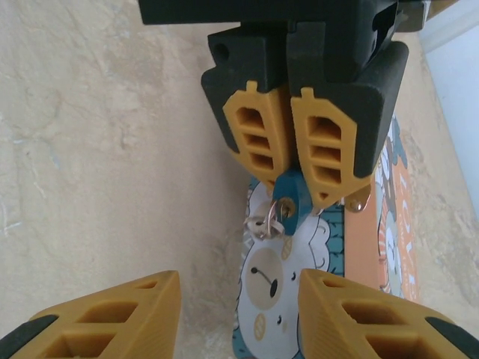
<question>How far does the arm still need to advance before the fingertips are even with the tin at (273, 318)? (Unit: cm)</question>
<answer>~3.1 centimeters</answer>
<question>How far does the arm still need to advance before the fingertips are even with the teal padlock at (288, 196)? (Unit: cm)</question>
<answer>~3.1 centimeters</answer>
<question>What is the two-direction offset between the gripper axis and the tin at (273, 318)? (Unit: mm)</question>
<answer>17 millimeters to the right, then 57 millimeters down</answer>
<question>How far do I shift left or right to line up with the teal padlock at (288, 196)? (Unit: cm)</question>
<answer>1.9 centimeters to the right</answer>
